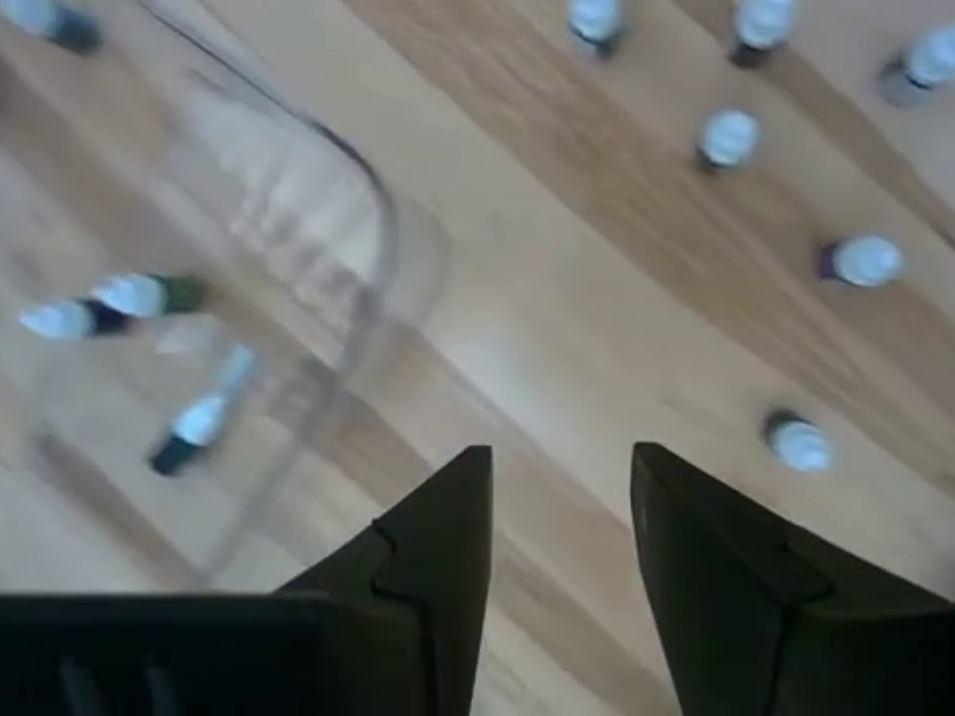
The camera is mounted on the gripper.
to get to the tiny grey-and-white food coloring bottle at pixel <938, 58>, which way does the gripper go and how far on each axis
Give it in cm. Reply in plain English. Looks like 14.2 centimeters right, 8.0 centimeters up and 15.4 centimeters forward.
